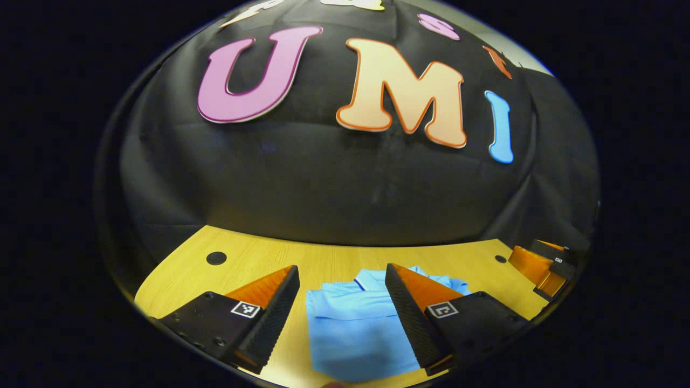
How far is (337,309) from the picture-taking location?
21.6cm

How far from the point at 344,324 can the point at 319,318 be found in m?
0.04

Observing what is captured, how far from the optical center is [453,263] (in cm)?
35.8

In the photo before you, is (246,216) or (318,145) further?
(246,216)

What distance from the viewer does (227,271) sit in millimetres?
259

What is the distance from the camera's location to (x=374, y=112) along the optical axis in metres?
0.29

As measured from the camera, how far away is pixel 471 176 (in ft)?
1.21

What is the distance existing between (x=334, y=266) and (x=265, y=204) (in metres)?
0.22

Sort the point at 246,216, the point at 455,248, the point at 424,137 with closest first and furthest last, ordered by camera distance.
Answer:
the point at 424,137 < the point at 246,216 < the point at 455,248

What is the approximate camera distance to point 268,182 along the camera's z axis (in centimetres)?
33.7

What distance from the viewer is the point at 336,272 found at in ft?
1.07

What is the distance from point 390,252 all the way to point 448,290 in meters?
0.35

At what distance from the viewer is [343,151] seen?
0.32m

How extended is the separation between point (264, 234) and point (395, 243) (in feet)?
1.15

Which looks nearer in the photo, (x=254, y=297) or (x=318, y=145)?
(x=254, y=297)

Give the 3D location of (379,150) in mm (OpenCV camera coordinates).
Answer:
(69, -105, 328)

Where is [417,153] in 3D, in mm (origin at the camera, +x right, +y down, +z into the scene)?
(156, -105, 336)
